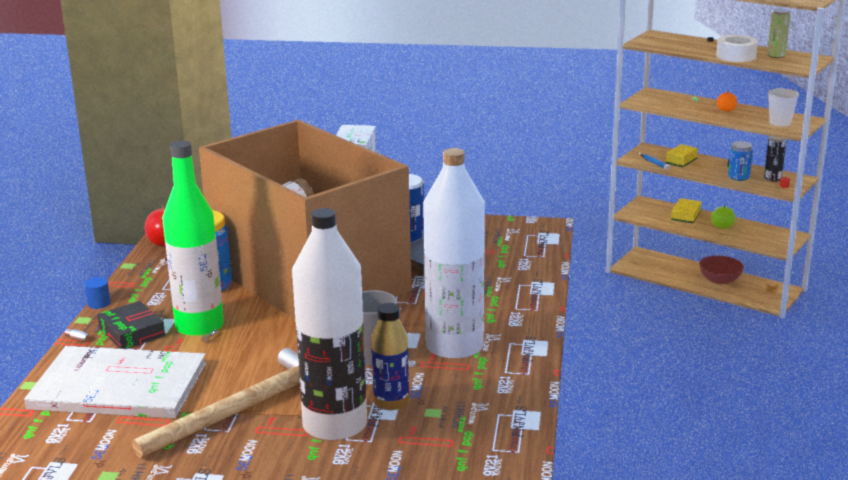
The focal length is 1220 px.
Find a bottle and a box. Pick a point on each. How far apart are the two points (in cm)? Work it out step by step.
Bottle: pixel (330, 333), depth ≈ 155.5 cm
Box: pixel (131, 325), depth ≈ 186.3 cm
Gap across the image ≈ 32.8 cm
Depth gap = 186.3 - 155.5 = 30.8 cm
Straight-line distance = sqrt(gap across the image^2 + depth gap^2) = sqrt(32.8^2 + 30.8^2) = 45.0 cm
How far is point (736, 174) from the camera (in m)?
3.653
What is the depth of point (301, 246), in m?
1.847
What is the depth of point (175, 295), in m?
1.867
